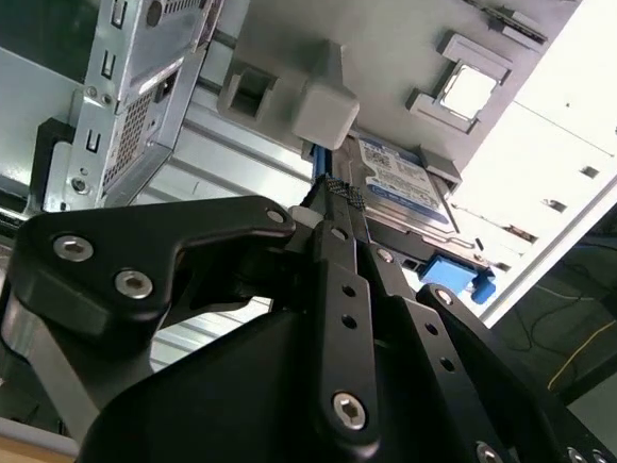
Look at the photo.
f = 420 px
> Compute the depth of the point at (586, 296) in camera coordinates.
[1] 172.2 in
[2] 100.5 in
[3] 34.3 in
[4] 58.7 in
4
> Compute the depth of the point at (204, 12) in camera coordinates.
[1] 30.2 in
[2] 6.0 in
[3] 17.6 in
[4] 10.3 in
4
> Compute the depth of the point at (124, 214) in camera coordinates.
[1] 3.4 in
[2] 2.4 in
1
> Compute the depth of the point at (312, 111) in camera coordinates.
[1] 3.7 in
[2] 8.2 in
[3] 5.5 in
2
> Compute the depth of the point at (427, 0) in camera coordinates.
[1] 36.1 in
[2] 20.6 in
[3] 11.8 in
3
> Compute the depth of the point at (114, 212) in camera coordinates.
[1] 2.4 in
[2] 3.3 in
2
